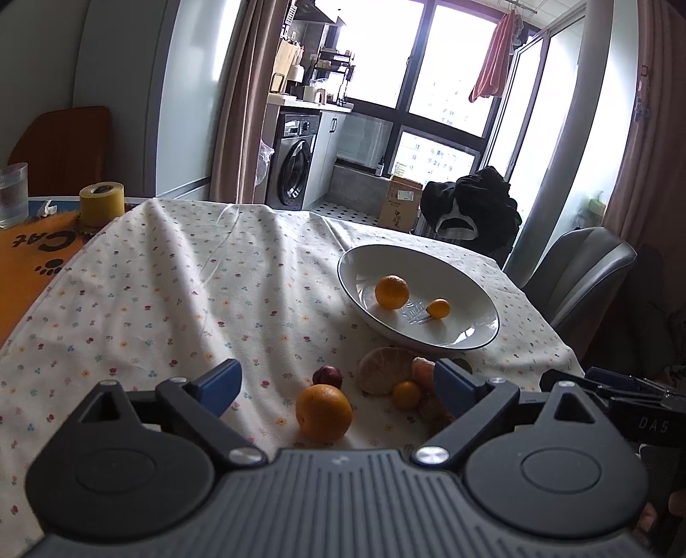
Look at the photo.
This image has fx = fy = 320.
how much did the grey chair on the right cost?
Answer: Can't tell the chair's price from a photo.
Is the dark red fruit @ <327, 376> or is the grey chair @ <575, 275> the farther one from the camera?
Answer: The grey chair lies farther out.
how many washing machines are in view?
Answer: There is one washing machine.
Which object lies further away from the lens, the point @ <384, 369> or the point at <356, 159>?
Answer: My answer is the point at <356, 159>.
Tell me how far into the scene the white bowl @ <472, 296> sits, measured from the camera. Measure in metres. Roughly is fine.
Answer: 0.40m or so.
I'd like the distance from the camera to the yellow tape roll @ <102, 202>. Measure in metres. Roughly is fine.
Answer: Close to 0.37m.
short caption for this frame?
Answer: Gripper over a table with fruit and a bowl
